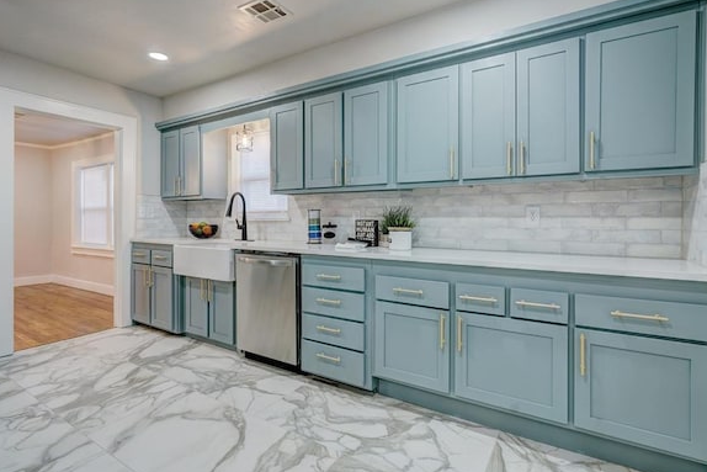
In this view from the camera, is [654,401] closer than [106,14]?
Yes

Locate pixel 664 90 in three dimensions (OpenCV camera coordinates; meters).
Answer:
(1.55, -0.73, 1.92)

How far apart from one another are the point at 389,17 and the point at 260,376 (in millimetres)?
2849

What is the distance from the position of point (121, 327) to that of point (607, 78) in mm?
4800

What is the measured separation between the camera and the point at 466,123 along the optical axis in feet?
8.02

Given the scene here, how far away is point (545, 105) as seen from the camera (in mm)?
2207

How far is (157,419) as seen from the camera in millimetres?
2216

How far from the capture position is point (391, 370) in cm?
243

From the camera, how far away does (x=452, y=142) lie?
8.18ft

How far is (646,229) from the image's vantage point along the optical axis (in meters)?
2.22

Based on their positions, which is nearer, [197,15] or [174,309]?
[197,15]

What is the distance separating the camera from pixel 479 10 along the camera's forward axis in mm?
2534

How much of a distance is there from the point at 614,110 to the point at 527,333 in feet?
4.14

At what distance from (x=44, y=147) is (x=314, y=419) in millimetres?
7632

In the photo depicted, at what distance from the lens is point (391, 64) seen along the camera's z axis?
267cm

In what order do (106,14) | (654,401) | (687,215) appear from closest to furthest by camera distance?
(654,401) → (687,215) → (106,14)

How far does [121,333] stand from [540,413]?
12.8 feet

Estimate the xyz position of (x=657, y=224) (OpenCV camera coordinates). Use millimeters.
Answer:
(1719, -64, 2197)

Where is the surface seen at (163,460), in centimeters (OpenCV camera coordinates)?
(-92, 108, 184)

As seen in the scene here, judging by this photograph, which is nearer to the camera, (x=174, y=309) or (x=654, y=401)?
(x=654, y=401)

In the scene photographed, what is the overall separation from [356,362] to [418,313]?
581 mm

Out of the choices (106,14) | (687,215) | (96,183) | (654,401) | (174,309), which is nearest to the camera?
(654,401)

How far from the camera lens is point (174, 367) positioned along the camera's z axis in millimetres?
3007
